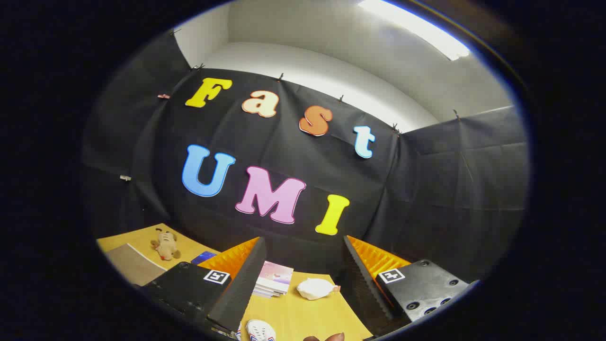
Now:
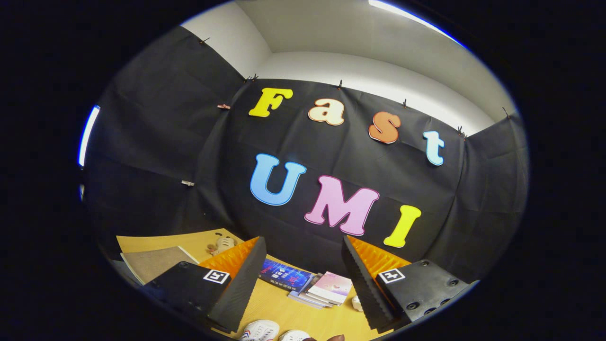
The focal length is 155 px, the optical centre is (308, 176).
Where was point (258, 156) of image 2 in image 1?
[190, 147]
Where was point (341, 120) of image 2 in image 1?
[273, 112]
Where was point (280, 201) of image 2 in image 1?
[211, 193]
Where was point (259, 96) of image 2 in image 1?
[199, 86]
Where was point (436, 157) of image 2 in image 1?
[365, 150]
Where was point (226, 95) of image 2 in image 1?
[168, 84]
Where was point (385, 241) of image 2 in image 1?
[317, 229]
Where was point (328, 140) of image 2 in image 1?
[258, 132]
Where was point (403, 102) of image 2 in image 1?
[340, 97]
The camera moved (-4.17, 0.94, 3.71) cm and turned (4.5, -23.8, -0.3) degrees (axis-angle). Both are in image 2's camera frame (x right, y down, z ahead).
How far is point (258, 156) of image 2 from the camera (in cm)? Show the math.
Match in image 1: (190, 147)
Lens distortion: too large to triangulate
Estimated depth ≈ 98.0 cm
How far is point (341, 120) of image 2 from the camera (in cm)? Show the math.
Match in image 1: (273, 112)
Lens distortion: too large to triangulate
Estimated depth ≈ 91.5 cm
